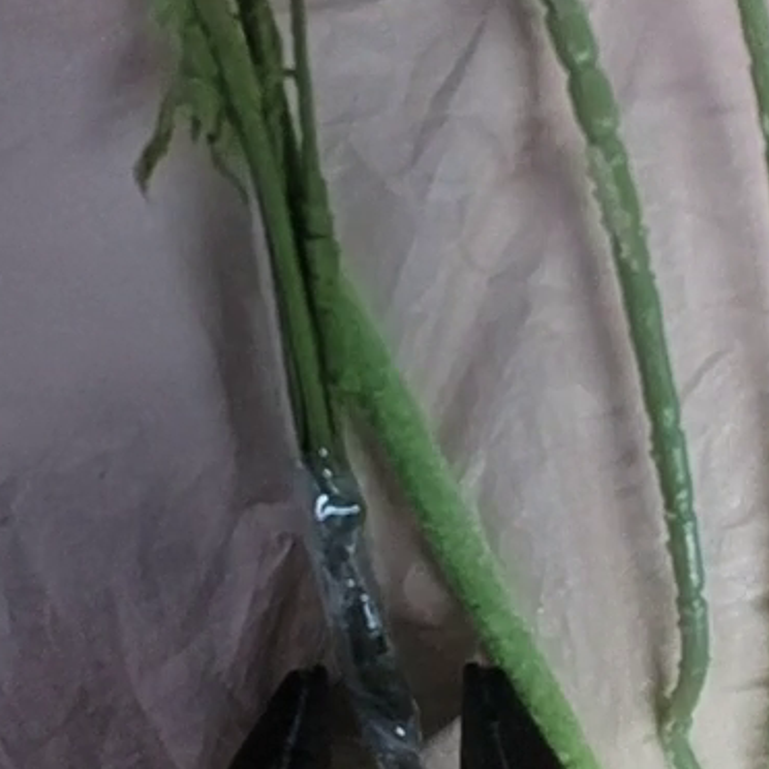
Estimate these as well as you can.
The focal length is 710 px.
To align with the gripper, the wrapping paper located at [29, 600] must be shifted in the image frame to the right.
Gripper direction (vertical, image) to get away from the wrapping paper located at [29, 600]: down.
